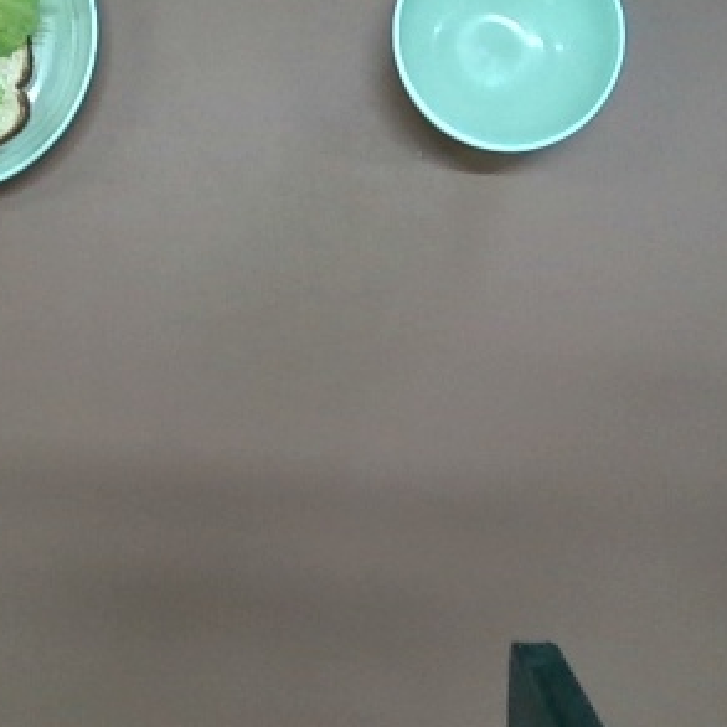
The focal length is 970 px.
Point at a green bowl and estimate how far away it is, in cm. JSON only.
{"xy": [509, 31], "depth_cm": 58.4}
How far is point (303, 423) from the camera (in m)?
0.605
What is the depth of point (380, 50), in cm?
60.0
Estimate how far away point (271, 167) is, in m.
0.601
